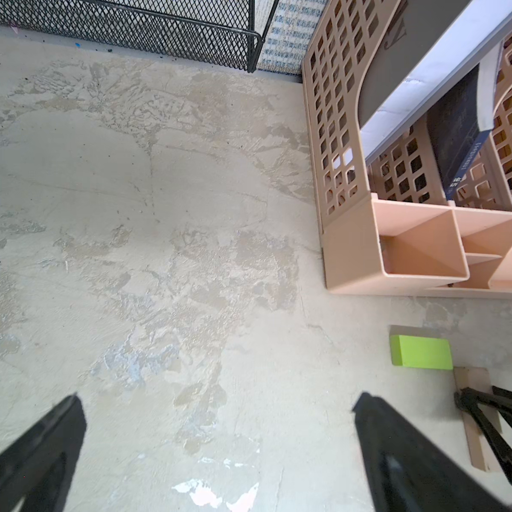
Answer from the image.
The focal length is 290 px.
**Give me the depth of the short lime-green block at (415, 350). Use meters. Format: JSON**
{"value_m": 0.298}

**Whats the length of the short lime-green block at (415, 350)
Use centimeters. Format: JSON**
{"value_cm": 6.3}

